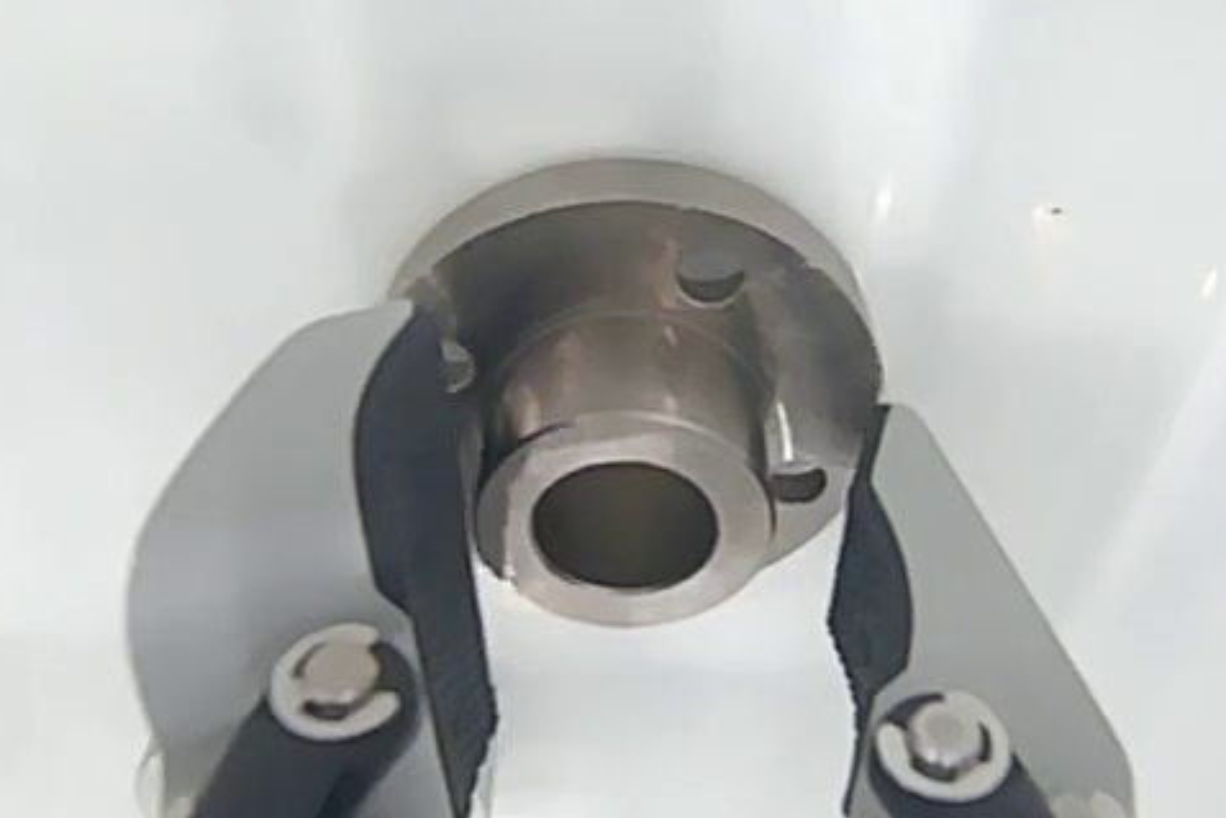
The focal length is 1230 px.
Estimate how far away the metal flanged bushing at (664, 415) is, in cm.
12.9
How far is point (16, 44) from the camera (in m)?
0.115
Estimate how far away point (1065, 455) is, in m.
0.147
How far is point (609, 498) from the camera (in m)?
0.127
